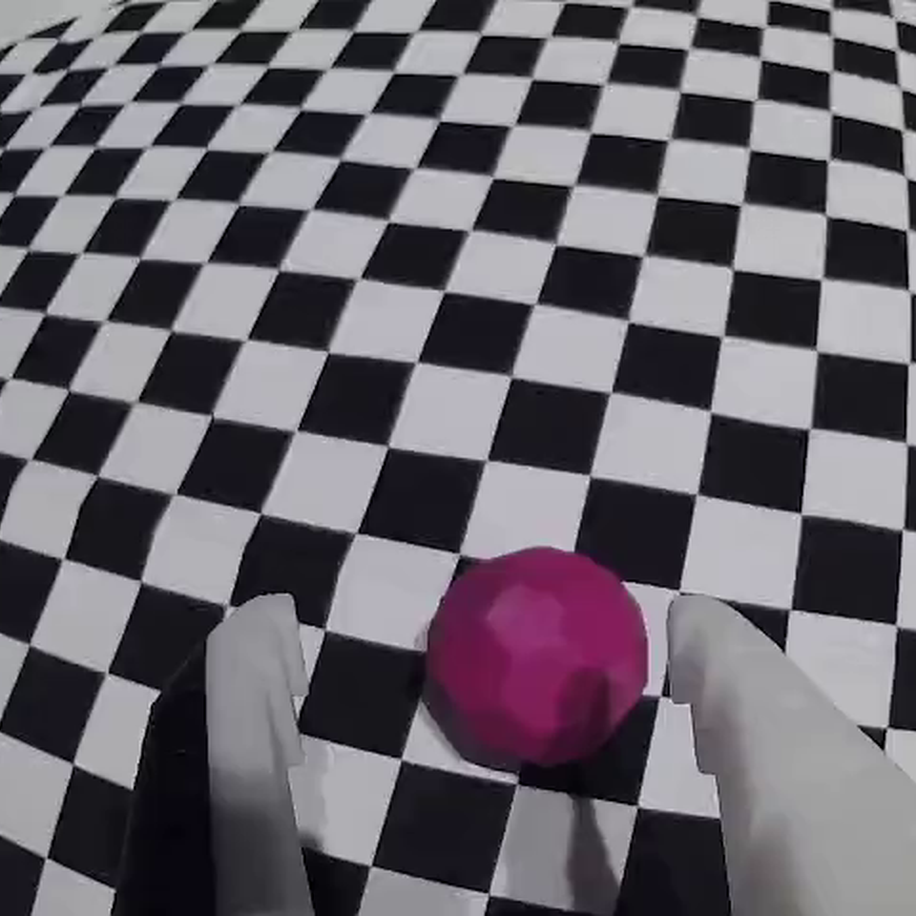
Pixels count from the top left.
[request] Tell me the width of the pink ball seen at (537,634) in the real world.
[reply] 1.2 in
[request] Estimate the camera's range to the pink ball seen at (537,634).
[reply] 5.7 in
